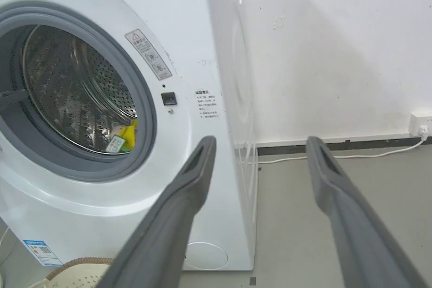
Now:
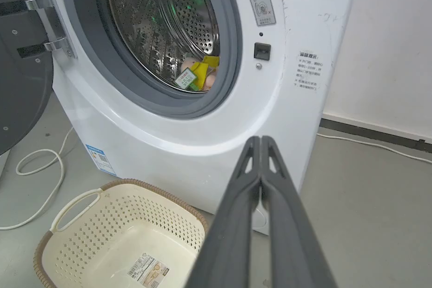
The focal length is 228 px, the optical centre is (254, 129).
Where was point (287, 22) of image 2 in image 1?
[177, 72]
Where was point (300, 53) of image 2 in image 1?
[195, 92]
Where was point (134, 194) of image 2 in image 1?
[86, 275]
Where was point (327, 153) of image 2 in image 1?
[275, 177]
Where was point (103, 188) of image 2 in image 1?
[48, 278]
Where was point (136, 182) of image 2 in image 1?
[86, 260]
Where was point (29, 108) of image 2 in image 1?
out of view
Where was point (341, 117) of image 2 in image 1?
[278, 142]
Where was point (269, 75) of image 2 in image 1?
[181, 116]
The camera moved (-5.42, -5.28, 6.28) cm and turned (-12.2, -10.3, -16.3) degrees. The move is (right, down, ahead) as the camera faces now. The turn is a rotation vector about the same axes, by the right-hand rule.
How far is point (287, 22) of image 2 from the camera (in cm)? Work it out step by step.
Match in image 1: (177, 72)
Lens distortion: small
With the camera's turn undone = (177, 72) rotated by (12.2, 10.3, 16.3) degrees = (242, 5)
Shift in x = 242 - 287 = -45 px
Pixels from centre = 242 - 254 = -12 px
Depth = (focal length × move right - pixels from centre × move ahead) / shift = (228 × (-5.42) - (-12) × 6.28) / (-45) = (-1235.76 - (-75.36)) / (-45) = -1160.4 / (-45) = 25.8 cm
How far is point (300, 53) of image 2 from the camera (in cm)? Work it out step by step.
Match in image 1: (195, 92)
Lens distortion: small
With the camera's turn undone = (195, 92) rotated by (12.2, 10.3, 16.3) degrees = (255, 32)
Shift in x = 255 - 300 = -45 px
Pixels from centre = 255 - 254 = 1 px
Depth = (focal length × move right - pixels from centre × move ahead) / shift = (228 × (-5.42) - 1 × 6.28) / (-45) = (-1235.76 - 6.28) / (-45) = -1242.04 / (-45) = 27.6 cm
